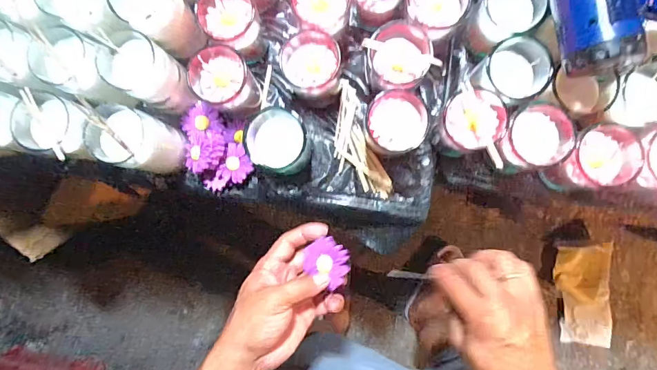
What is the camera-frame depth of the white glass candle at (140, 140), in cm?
48.3
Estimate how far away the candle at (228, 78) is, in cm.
51.0
